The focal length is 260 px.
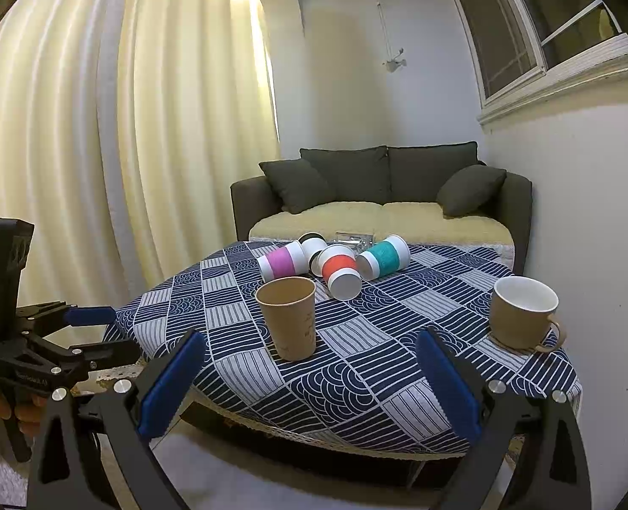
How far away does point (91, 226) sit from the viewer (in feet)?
2.149

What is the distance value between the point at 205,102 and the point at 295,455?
5.167ft

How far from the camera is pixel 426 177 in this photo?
4.236 feet

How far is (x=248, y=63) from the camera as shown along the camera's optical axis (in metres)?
1.429

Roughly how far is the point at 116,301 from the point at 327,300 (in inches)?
33.20

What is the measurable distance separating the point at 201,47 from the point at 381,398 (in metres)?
1.682

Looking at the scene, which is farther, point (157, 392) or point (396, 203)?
point (396, 203)

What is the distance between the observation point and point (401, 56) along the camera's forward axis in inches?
48.34

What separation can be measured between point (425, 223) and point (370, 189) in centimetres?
55.9

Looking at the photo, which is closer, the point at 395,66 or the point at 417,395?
the point at 417,395

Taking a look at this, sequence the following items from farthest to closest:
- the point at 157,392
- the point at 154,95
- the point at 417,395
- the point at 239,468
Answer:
1. the point at 154,95
2. the point at 239,468
3. the point at 417,395
4. the point at 157,392

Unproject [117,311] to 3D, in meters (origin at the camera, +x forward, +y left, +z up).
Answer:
(0.431, 0.419, -0.119)

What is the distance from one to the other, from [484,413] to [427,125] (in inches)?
66.11

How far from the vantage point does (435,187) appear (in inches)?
50.07

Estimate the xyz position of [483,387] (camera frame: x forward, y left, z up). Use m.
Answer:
(0.064, -0.057, -0.043)

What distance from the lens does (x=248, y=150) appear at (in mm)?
1572

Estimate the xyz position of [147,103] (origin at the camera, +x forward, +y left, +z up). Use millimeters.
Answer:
(820, 716, 666)

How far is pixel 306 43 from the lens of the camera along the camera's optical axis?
139.8 centimetres

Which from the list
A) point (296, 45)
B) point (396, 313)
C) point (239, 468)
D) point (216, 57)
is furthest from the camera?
point (296, 45)

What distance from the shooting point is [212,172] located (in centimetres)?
129.5

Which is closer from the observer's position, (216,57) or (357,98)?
(216,57)

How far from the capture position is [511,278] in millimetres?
288

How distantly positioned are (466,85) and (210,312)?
5.785 feet
